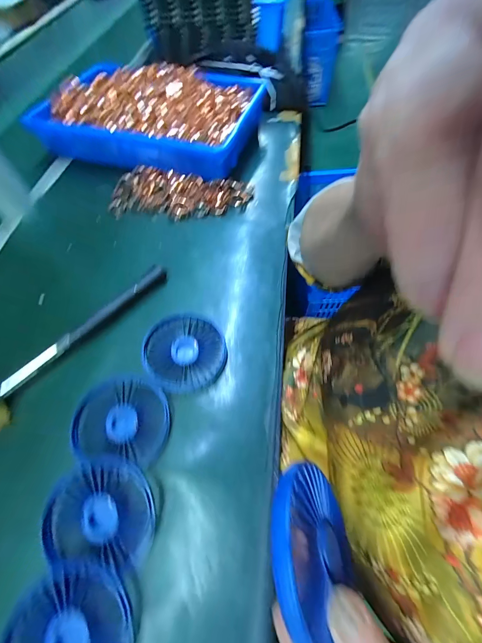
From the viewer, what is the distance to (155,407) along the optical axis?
274 mm

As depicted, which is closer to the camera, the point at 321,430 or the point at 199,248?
the point at 321,430

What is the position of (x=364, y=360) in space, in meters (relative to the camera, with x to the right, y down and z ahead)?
(0.084, 0.026, 0.186)

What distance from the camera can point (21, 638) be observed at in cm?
19.3

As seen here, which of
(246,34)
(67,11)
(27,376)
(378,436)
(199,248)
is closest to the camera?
(378,436)

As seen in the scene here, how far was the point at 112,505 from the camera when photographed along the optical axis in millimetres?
229

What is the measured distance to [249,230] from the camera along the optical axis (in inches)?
15.23

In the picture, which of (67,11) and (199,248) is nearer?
(199,248)

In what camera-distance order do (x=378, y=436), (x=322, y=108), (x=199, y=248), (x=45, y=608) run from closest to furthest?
(x=378, y=436)
(x=45, y=608)
(x=199, y=248)
(x=322, y=108)

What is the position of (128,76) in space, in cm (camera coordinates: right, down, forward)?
(-18.5, -40.0, 44.8)

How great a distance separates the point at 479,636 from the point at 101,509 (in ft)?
0.82

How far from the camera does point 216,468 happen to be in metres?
0.26

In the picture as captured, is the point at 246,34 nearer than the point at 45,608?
No

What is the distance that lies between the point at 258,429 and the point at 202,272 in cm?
20.4

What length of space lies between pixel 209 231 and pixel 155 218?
86 millimetres

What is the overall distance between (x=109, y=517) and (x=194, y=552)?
2.98 inches

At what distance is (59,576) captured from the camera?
8.23 inches

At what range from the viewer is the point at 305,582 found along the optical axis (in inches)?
5.59

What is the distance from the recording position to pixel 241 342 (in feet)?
1.03

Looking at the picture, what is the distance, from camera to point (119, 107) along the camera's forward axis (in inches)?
17.39

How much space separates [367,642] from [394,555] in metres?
0.05

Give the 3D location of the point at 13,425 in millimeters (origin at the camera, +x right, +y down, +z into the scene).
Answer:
(-229, 105, 276)

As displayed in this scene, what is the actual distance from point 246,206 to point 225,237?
0.07 meters
